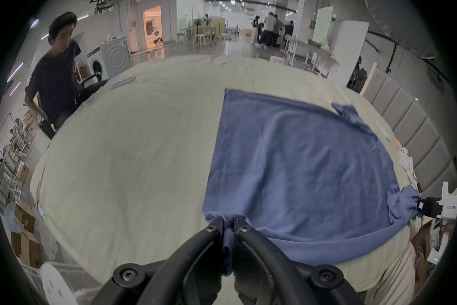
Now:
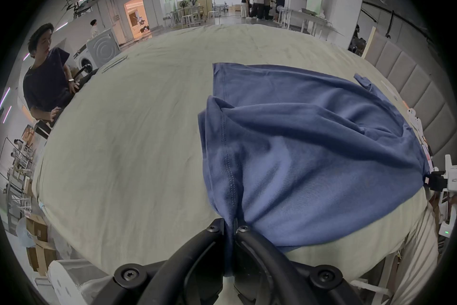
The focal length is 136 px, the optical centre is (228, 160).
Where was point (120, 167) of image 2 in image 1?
[125, 212]
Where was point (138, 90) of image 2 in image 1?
[141, 134]
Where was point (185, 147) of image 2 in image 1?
[179, 209]
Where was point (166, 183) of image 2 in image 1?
[163, 235]
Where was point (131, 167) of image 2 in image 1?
[135, 215]
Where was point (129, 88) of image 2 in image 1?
[133, 127]
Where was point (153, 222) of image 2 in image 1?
[153, 261]
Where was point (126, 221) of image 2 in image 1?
[131, 256]
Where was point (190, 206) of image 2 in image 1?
hidden
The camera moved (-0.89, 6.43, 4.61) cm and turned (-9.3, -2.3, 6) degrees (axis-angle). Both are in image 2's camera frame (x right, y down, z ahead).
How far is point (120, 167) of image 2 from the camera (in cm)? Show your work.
Same point in image 1: (125, 212)
Lens distortion: too large to triangulate
Depth by eye ≈ 14.5 cm
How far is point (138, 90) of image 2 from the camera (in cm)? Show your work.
Same point in image 1: (141, 134)
Lens distortion: too large to triangulate
Depth by eye ≈ 22.2 cm
